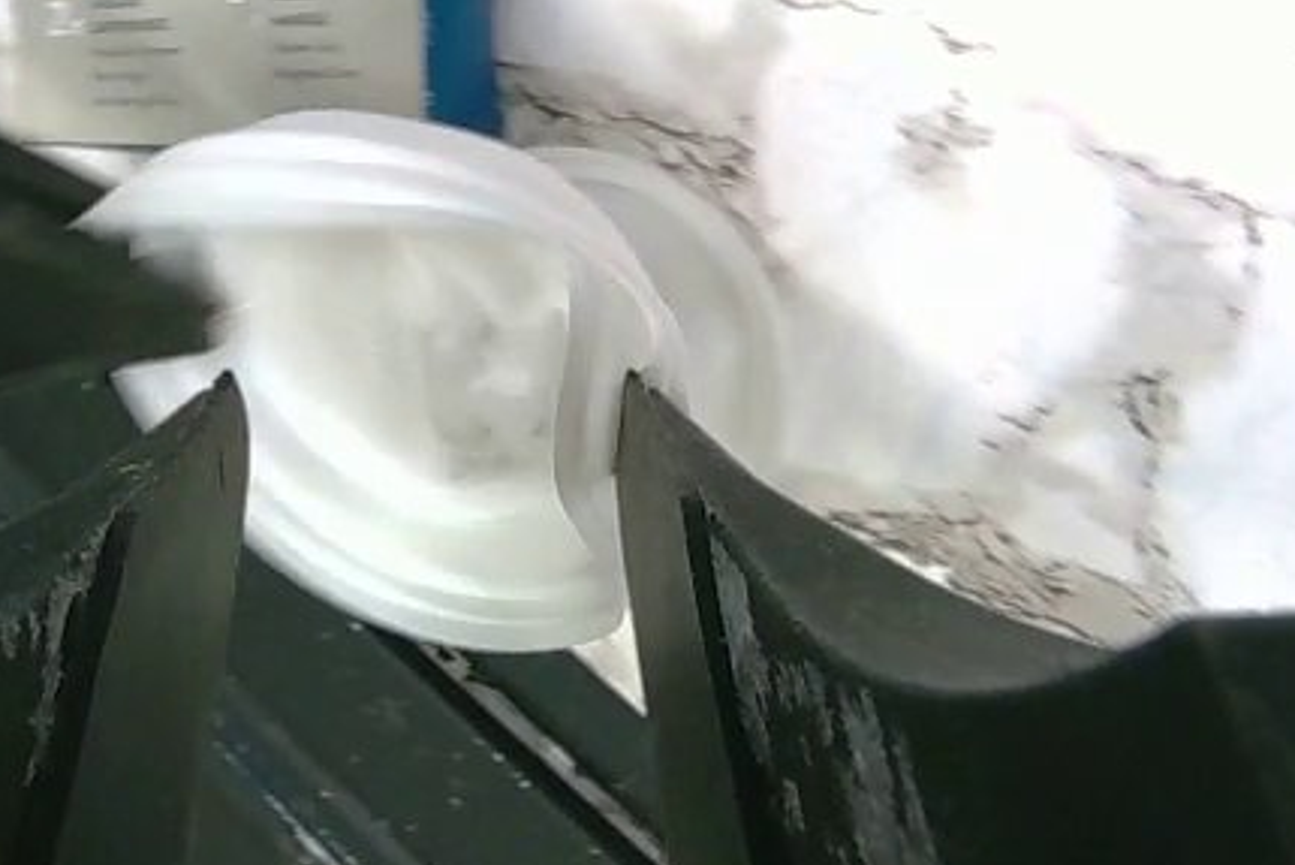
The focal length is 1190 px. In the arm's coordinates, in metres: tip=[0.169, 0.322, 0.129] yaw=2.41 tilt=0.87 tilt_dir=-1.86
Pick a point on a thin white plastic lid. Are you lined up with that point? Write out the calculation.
Thin white plastic lid: at (450, 296)
Going straight down, the gripper lands at: (525, 378)
Offset right in the picture ~ -0.009 m
Offset up in the picture ~ 0.012 m
Picture right, in the arm's axes = (cos(yaw), sin(yaw)) = (cos(2.41), sin(2.41)) = (-0.744, 0.668)
Picture up, in the arm's axes = (-sin(yaw), cos(yaw)) = (-0.668, -0.744)
Move = offset right * picture right + offset up * picture up = -0.009 * (-0.744, 0.668) + 0.012 * (-0.668, -0.744) = (-0.001, -0.015) m
Target = tip + move = (0.169, 0.322) + (-0.001, -0.015) = (0.168, 0.307) m
Length of the move = sqrt((-0.001)**2 + (-0.015)**2) = 0.015 m
Lined up (within 0.02 m)? 0.015 < 0.02, so yes
